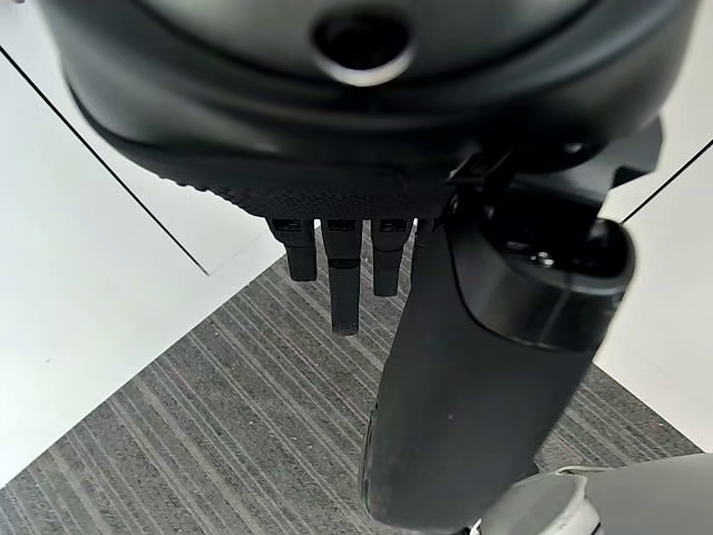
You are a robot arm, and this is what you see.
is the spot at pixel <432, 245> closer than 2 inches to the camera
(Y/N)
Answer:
N
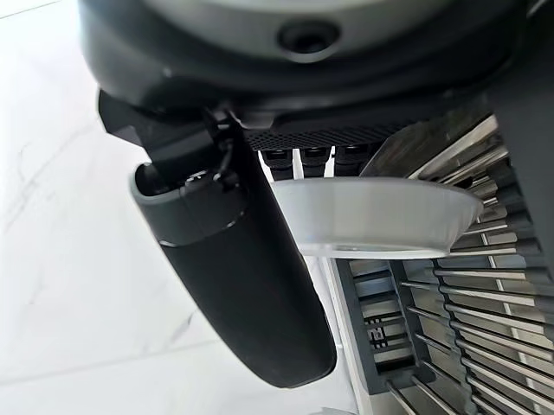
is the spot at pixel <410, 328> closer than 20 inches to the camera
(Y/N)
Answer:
Y
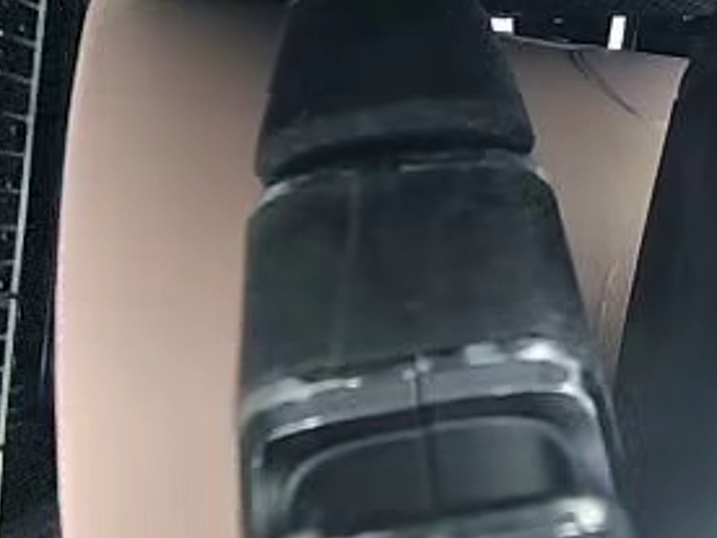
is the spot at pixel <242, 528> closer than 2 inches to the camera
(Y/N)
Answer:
N
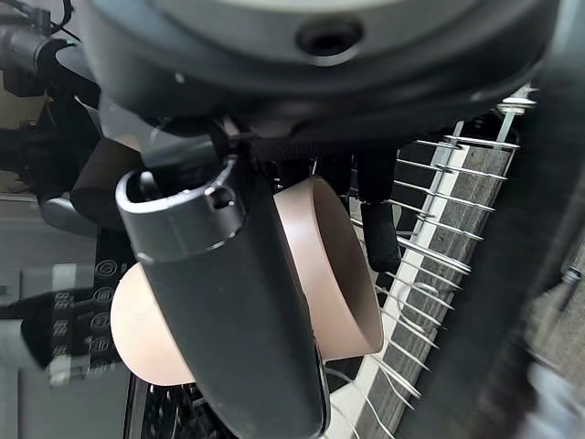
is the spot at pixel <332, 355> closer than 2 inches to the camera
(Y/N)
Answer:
N
